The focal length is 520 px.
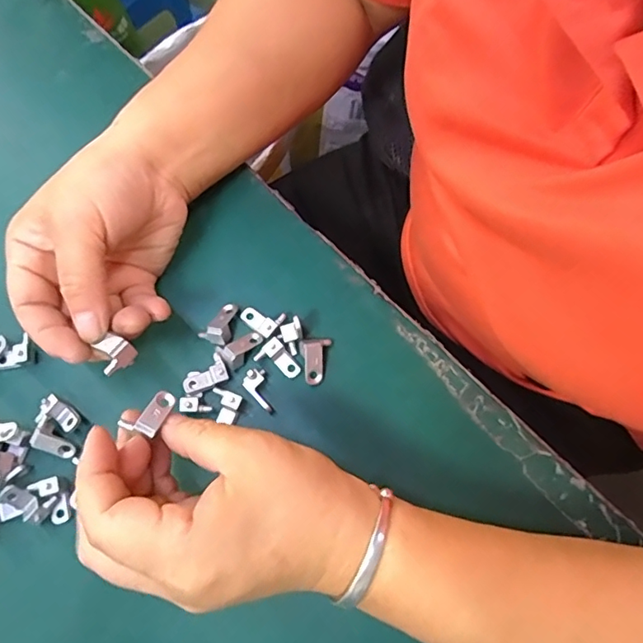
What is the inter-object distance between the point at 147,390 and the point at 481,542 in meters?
0.188

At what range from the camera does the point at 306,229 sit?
1.029 feet

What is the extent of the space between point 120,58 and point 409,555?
13.90 inches

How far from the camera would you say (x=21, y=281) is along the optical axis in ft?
0.818

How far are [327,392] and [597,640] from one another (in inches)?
6.18

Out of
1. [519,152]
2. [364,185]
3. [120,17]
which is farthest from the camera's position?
[120,17]

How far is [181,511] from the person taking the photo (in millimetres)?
190

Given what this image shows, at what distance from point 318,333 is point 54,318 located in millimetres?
135

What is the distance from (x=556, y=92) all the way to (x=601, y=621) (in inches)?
8.18

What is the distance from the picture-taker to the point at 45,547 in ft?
0.875

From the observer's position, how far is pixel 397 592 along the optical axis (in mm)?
198

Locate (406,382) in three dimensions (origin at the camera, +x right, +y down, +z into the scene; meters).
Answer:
(0.047, 0.034, 0.286)

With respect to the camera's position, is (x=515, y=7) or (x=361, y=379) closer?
(x=515, y=7)

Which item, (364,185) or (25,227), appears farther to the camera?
(364,185)

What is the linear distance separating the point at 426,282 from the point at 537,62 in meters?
0.178

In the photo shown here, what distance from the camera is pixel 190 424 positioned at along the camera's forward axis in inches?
9.03

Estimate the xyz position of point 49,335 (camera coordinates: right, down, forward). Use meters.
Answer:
(-0.128, 0.007, 0.243)

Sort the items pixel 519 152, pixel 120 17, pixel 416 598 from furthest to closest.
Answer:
pixel 120 17, pixel 519 152, pixel 416 598

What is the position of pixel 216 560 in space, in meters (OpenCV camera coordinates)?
(-0.037, 0.084, 0.181)

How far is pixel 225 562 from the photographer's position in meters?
0.181

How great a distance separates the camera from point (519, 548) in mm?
218

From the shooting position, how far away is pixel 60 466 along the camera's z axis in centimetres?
27.6
